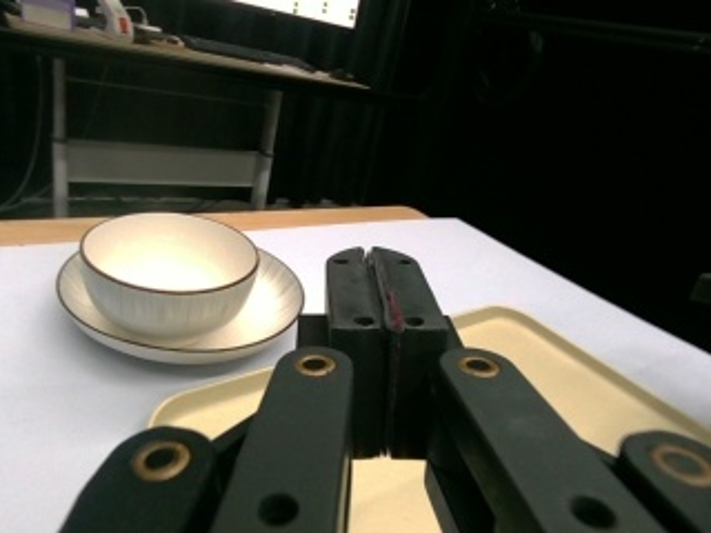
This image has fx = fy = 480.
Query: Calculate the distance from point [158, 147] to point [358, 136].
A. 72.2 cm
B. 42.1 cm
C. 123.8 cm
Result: C
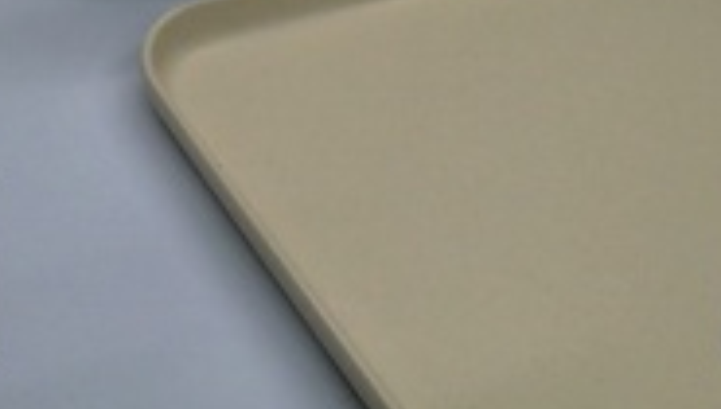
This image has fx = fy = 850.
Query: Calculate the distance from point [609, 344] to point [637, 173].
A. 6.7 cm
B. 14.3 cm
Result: A
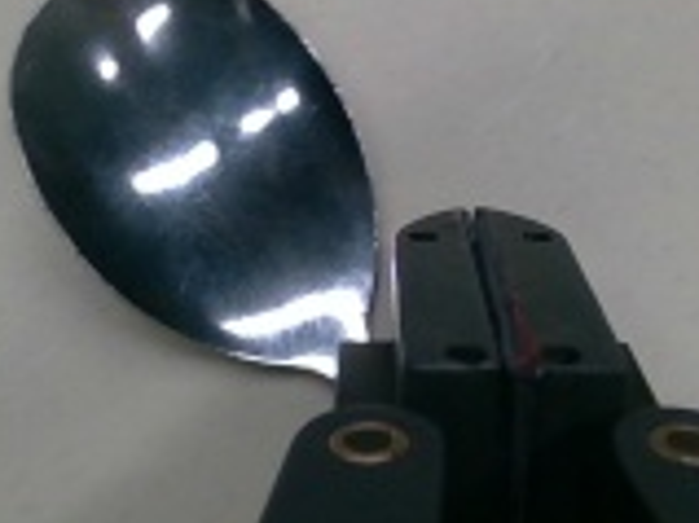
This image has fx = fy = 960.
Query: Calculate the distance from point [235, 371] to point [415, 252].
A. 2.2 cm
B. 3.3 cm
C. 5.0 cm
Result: B
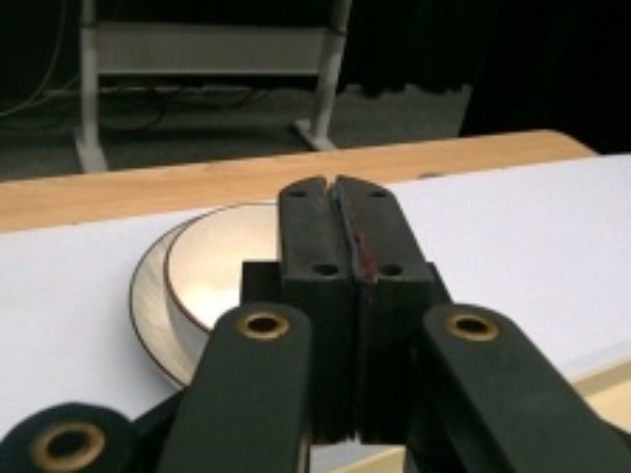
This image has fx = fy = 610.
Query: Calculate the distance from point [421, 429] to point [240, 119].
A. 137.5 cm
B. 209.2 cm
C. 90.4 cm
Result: B
